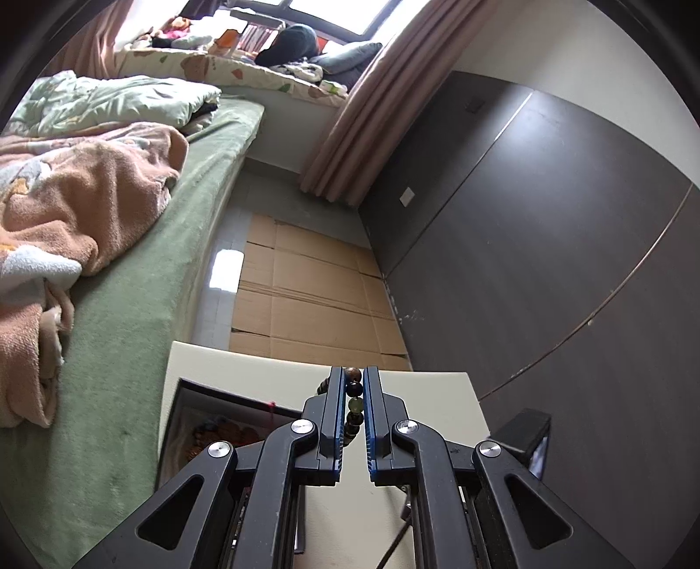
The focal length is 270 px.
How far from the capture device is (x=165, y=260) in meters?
0.281

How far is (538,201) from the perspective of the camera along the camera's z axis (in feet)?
2.157

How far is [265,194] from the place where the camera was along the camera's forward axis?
134.1cm

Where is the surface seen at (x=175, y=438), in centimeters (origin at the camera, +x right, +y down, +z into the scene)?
(-12.9, 9.9, 14.8)

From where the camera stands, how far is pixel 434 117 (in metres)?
1.179

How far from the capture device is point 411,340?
3.538ft

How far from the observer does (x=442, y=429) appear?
32.5 cm

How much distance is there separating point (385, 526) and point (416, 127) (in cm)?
171.9

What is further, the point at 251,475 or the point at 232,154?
the point at 232,154

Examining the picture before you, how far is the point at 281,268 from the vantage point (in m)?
1.047

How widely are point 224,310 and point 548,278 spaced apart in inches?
38.55

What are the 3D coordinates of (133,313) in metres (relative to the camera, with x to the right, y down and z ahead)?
(-0.231, 0.010, 0.215)

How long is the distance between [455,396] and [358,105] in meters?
1.388

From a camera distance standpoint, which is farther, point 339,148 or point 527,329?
point 339,148

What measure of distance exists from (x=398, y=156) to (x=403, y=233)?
0.568m

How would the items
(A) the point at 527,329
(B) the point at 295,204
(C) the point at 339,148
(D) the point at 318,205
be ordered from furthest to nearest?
1. (D) the point at 318,205
2. (B) the point at 295,204
3. (C) the point at 339,148
4. (A) the point at 527,329

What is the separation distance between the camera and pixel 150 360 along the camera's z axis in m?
0.203
